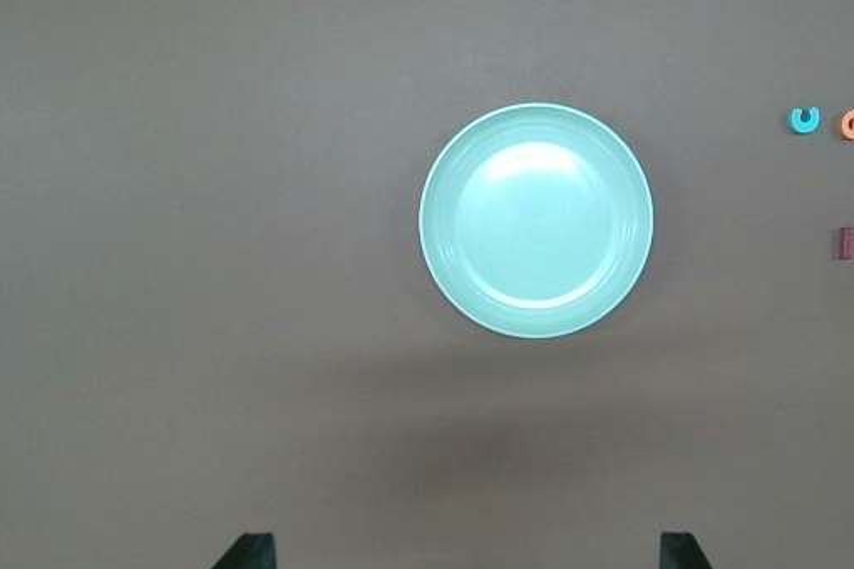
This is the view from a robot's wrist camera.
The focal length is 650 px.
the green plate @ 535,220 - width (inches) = 7.9
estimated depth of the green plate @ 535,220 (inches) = 22.3
